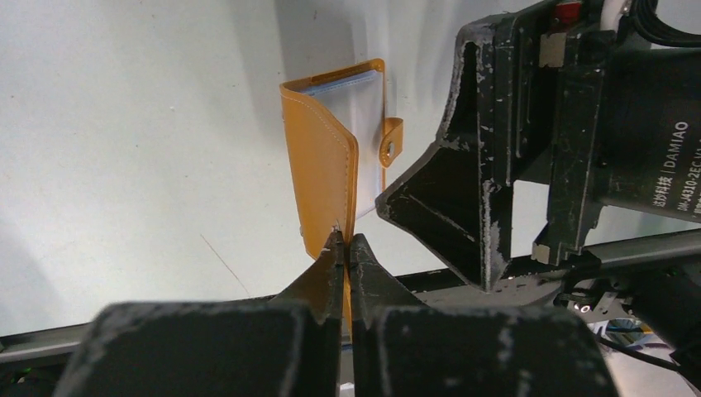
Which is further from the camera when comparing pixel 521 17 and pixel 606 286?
pixel 606 286

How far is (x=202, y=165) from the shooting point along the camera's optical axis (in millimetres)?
253

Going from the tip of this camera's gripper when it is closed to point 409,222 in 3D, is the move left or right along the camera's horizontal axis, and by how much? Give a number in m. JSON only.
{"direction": "right", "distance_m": 0.031}

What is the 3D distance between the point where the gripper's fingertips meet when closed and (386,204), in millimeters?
49

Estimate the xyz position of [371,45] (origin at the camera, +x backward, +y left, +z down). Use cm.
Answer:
(-23.1, -1.2, -10.0)

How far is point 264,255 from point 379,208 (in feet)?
0.46

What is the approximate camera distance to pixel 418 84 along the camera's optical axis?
0.25 metres

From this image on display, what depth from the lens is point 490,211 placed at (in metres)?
0.13

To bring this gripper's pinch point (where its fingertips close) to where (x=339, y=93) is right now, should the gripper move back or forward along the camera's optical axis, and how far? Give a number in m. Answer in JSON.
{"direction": "forward", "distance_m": 0.039}

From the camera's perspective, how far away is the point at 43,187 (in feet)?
0.80

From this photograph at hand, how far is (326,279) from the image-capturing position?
0.10 meters

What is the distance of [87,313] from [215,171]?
0.581ft

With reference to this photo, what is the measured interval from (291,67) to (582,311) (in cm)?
37.0

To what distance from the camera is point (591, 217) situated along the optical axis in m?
0.14

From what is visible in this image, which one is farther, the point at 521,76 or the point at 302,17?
the point at 302,17

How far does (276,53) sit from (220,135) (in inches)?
2.66

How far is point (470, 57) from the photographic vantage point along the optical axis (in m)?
0.11

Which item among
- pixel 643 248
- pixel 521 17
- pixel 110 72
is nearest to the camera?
pixel 521 17

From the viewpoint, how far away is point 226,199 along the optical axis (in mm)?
268

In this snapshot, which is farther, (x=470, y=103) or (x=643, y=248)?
(x=643, y=248)

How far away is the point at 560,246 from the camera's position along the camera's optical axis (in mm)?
134

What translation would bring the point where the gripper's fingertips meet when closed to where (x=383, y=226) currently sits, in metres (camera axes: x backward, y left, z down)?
(-0.151, -0.028, 0.004)

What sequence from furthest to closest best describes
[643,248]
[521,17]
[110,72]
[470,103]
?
[643,248] > [110,72] > [470,103] > [521,17]

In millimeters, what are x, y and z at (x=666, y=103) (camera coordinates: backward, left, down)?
(-106, -94, -29)

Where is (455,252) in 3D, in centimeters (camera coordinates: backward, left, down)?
(-16.2, -4.6, 2.4)

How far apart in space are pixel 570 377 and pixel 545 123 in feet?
0.38

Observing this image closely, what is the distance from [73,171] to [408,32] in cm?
24.5
